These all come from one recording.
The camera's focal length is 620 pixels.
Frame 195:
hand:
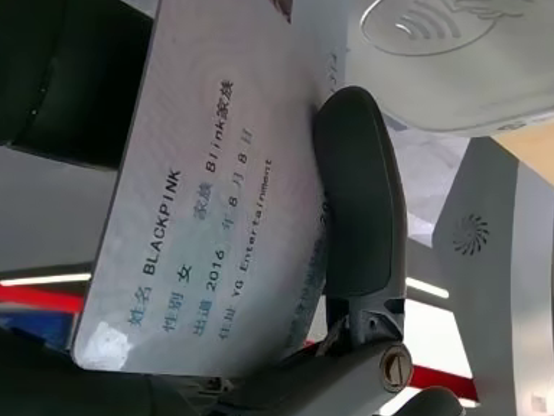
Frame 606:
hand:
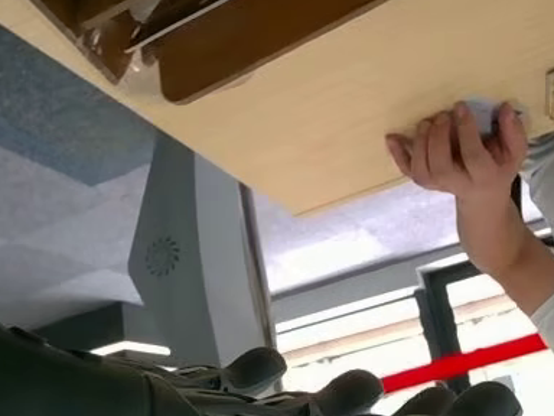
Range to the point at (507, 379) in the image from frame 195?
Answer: about 1.13 metres
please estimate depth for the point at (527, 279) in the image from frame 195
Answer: about 1.24 metres
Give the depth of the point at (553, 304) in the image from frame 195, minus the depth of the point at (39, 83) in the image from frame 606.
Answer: -0.30 metres
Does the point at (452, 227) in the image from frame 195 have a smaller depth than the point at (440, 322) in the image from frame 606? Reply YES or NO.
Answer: YES
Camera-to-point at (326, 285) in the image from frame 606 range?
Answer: about 3.62 metres
